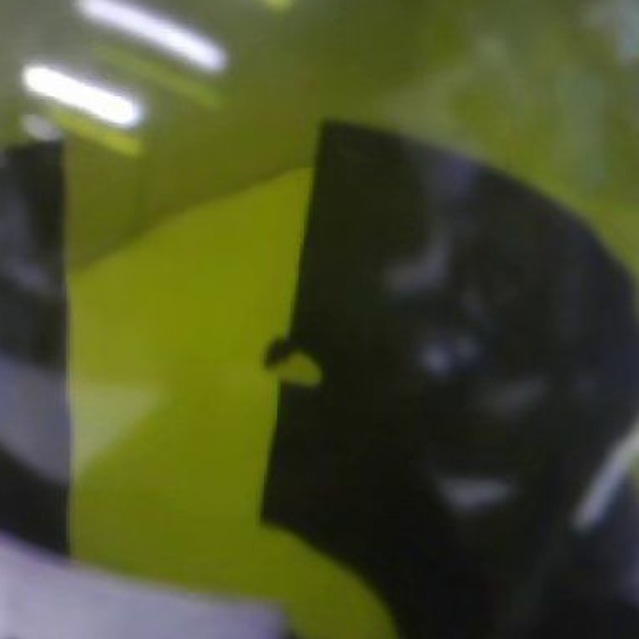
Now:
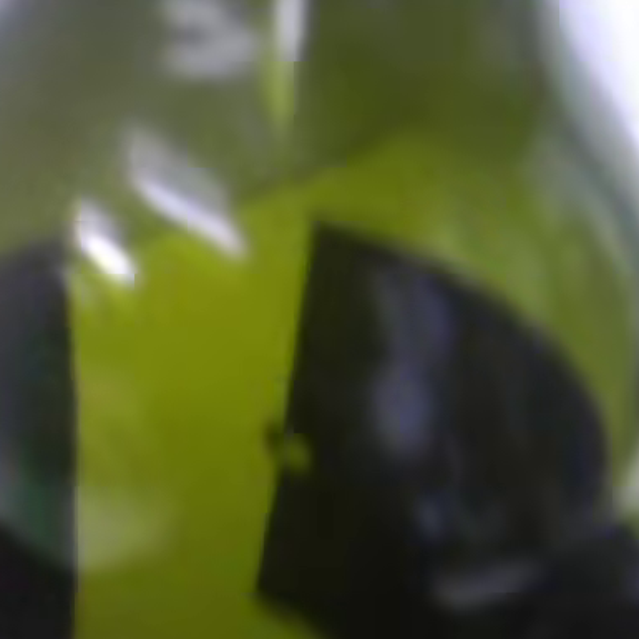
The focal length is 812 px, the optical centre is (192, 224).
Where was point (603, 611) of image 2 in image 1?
on the gripper
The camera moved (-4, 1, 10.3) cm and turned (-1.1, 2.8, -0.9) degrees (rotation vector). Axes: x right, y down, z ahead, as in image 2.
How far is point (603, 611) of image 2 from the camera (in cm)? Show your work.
Match in image 1: it moves with the camera, so can't triangulate
Depth ≈ 6.9 cm
